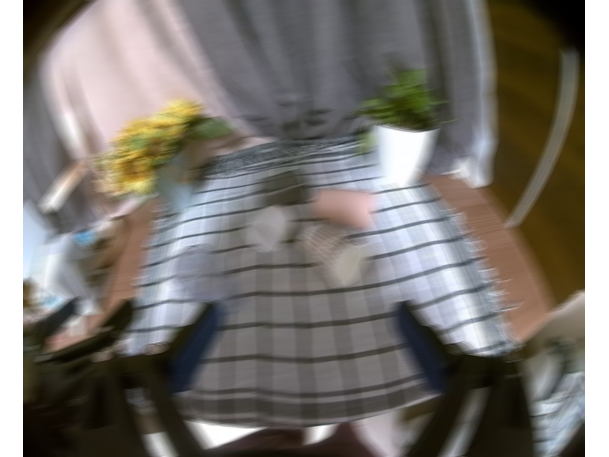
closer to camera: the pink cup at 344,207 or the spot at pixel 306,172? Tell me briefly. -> The nearer one is the pink cup at 344,207.
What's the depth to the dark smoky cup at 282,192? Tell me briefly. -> Looks like 42cm.
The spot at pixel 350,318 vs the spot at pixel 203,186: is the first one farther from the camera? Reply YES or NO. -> NO.
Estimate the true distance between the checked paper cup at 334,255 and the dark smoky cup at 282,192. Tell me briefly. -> Around 19cm.
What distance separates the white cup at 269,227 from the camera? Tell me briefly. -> Around 34cm.
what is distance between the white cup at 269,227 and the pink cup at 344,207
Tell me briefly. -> Somewhere around 13cm.
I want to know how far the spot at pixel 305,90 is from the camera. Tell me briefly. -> The spot at pixel 305,90 sits about 44cm away.
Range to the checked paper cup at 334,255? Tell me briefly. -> The checked paper cup at 334,255 sits about 30cm away.
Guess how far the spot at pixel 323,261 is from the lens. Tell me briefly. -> I'd estimate 31cm.
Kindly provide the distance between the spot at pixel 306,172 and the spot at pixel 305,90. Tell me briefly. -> About 22cm.
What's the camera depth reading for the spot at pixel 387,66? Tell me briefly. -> 36cm from the camera.
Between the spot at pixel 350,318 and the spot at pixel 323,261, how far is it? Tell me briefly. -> Approximately 9cm.
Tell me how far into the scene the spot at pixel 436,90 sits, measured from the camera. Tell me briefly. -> Estimated at 34cm.
